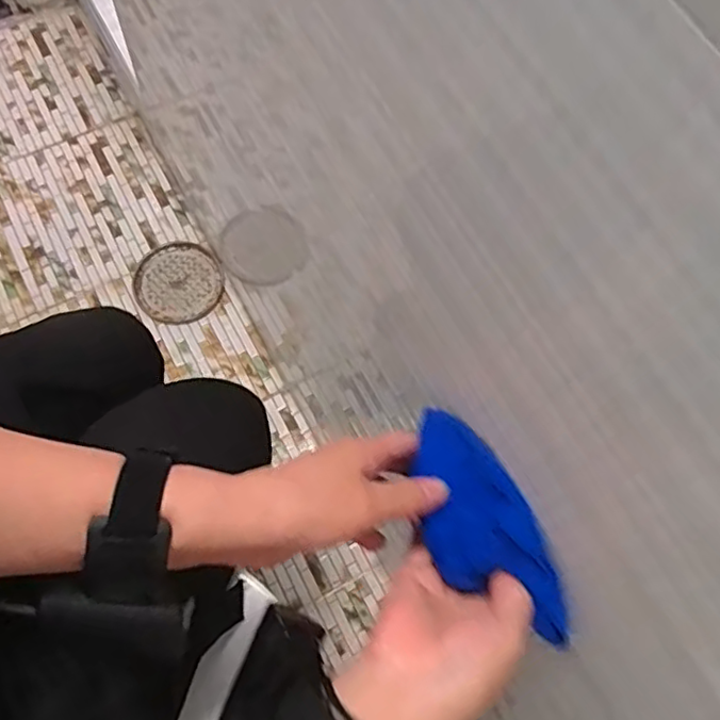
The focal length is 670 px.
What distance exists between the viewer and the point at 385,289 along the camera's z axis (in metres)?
1.115

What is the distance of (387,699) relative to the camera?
31.3 cm

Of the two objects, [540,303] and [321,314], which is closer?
[540,303]

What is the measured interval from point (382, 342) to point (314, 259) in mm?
189

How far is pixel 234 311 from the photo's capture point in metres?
1.114

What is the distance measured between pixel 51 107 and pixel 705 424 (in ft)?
4.446

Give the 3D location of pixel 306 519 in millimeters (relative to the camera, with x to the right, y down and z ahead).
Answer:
(-25, 75, 316)

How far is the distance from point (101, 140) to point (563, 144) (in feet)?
3.882

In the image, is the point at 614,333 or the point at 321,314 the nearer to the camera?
the point at 614,333

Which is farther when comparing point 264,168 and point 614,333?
point 264,168

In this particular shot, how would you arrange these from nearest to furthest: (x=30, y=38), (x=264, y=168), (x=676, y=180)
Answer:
(x=676, y=180)
(x=264, y=168)
(x=30, y=38)

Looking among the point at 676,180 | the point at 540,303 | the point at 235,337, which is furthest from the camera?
the point at 235,337

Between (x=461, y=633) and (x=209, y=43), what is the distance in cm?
132.9

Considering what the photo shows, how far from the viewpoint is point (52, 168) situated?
1.217 m

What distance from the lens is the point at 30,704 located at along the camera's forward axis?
1.158ft

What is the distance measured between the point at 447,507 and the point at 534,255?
15.8 centimetres

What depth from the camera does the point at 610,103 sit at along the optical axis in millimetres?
214

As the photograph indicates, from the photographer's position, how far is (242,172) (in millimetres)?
1215

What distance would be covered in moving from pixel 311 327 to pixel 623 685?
0.675m

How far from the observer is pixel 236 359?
43.03 inches

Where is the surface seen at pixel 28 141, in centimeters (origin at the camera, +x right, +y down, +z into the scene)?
(-61.6, -40.6, 124.7)

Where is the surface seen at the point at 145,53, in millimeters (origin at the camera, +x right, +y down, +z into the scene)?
(-418, -596, 1308)

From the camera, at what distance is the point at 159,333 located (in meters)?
1.093
